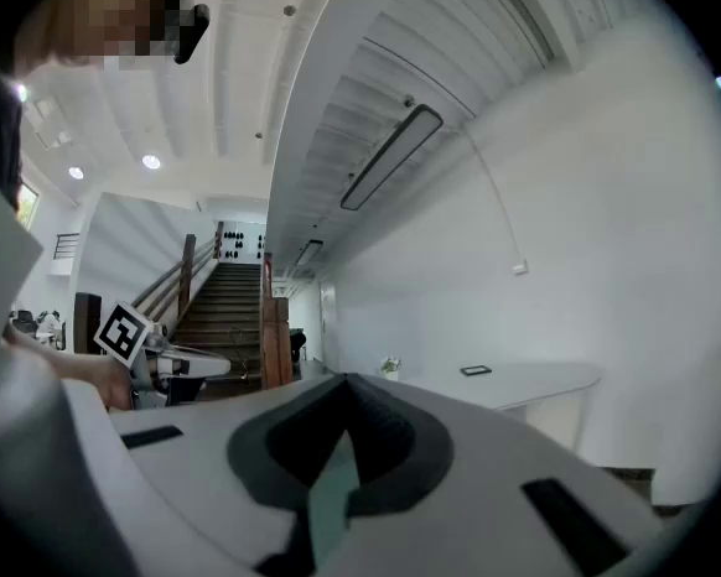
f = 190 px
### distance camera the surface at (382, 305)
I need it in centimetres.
About 231.0 cm from the camera.

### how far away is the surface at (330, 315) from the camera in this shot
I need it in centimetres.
I'd say 376.9 cm.

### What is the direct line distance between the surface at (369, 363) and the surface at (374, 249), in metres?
I'd say 1.568 m.

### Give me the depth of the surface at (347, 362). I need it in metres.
I'd estimate 3.058 m.

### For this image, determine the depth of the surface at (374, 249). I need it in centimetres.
Maybe 245.6 cm.

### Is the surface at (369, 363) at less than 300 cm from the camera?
yes

